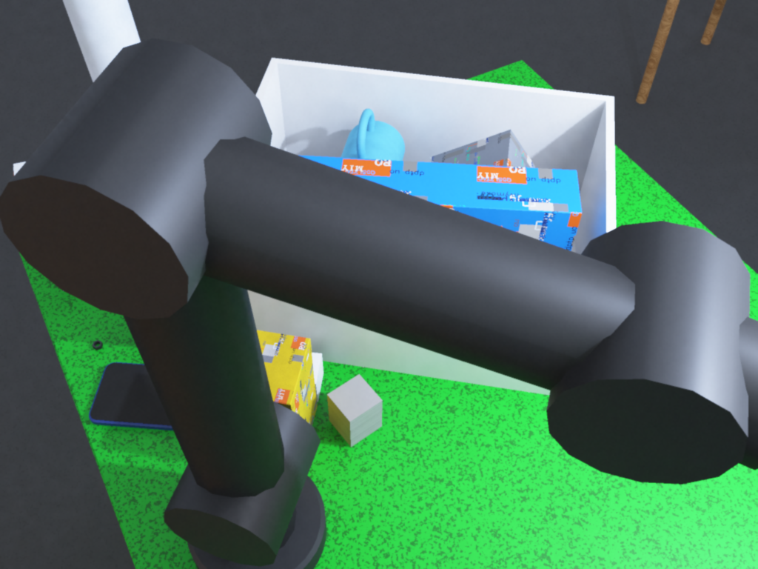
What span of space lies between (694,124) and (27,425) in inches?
71.59

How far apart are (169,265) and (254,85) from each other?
2020mm

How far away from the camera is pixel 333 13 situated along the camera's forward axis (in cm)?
252.3

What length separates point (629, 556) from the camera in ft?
2.48

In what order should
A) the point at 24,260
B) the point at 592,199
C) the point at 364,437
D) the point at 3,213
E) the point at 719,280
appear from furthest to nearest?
the point at 24,260 → the point at 592,199 → the point at 364,437 → the point at 719,280 → the point at 3,213

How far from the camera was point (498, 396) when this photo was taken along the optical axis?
864 millimetres

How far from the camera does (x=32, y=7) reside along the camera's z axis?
253.0 cm

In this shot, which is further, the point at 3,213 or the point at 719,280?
the point at 719,280

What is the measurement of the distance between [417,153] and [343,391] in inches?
14.08

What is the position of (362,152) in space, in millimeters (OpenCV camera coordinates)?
(-19, -147, 898)

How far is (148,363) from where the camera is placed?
492mm

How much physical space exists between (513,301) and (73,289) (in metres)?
0.22

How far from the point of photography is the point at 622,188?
3.497 feet

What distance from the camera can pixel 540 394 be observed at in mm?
866

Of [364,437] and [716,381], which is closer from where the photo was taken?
[716,381]

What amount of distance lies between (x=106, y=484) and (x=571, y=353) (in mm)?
563

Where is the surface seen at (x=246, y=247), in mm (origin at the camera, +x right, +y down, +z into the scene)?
(-63, -17, 385)

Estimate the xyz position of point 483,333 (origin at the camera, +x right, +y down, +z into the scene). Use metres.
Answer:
(0.051, 0.024, 0.399)

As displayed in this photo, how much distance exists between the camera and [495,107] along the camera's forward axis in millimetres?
946

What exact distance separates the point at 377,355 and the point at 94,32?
1.415 feet

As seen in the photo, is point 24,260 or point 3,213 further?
point 24,260

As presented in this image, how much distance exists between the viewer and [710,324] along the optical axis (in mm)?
397

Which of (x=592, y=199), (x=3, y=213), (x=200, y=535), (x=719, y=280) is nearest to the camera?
(x=3, y=213)
